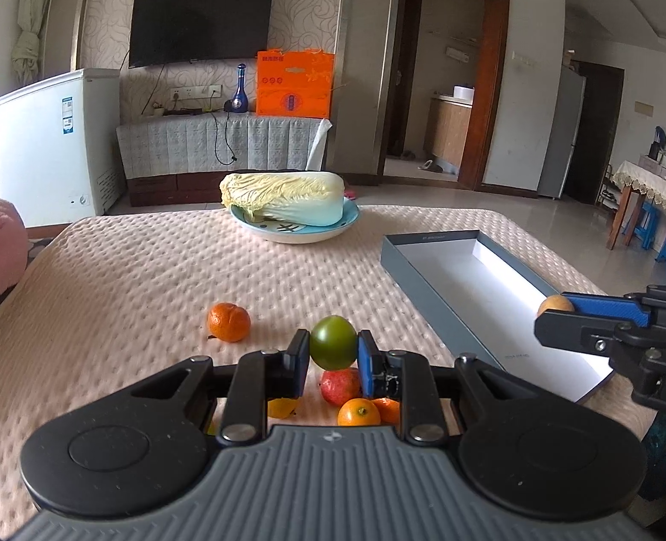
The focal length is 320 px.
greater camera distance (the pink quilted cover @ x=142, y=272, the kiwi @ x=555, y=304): The pink quilted cover.
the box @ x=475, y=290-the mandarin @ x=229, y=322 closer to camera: The mandarin.
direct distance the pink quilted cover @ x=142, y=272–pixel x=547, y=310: 42.1 cm.
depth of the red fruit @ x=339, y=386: 22.9 cm.
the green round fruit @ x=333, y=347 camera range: 14.7 cm.
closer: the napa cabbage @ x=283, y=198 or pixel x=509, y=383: Pixel x=509, y=383.
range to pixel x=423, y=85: 311.1 cm.
